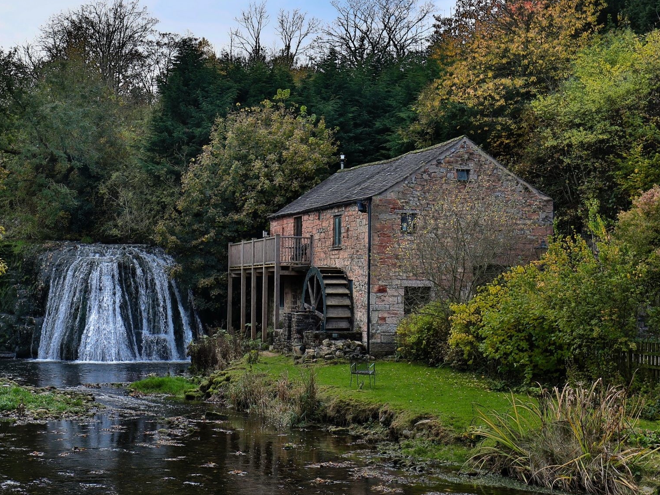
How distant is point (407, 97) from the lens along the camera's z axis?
141 ft

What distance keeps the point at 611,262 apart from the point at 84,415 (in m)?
12.1

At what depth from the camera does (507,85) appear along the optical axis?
117ft

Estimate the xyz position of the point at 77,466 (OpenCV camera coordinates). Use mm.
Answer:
(-4182, 3642, 13348)

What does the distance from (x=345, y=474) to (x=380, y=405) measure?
14.1 ft

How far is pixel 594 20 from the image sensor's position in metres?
37.2

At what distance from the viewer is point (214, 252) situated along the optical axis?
37629 mm

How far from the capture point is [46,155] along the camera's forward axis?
43.3m

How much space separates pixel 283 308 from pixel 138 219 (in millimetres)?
12183

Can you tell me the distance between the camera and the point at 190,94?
4271 centimetres

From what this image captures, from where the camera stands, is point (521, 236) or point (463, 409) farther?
point (521, 236)

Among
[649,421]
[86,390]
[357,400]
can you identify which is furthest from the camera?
[86,390]

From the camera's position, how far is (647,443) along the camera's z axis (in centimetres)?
1292

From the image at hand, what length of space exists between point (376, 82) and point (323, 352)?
76.8ft

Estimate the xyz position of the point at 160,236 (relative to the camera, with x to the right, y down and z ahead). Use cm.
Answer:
(-781, -50, 3791)

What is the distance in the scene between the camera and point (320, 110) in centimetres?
4225

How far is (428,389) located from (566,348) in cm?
311

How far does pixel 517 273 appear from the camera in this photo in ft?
68.4

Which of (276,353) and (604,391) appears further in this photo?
(276,353)

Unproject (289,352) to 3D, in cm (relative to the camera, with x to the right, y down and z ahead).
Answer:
(-132, 339, 2660)

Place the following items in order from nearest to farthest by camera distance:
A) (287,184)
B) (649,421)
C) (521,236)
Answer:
(649,421) < (521,236) < (287,184)

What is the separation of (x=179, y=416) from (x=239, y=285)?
17.2m

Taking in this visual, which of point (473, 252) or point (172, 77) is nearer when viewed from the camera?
point (473, 252)
